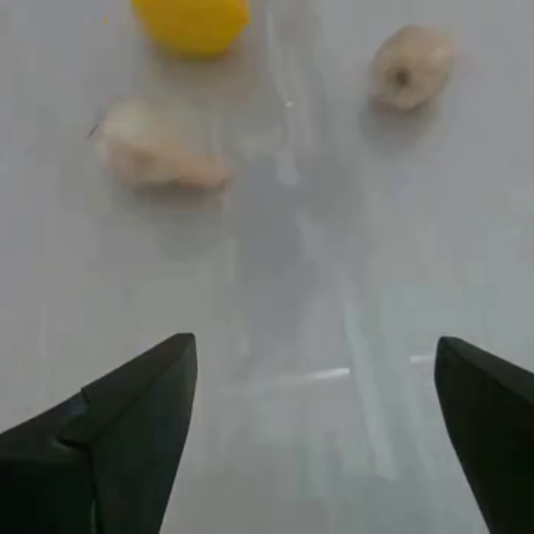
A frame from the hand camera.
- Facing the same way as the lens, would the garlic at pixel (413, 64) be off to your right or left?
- Right.
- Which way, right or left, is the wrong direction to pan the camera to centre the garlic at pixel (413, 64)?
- Left.
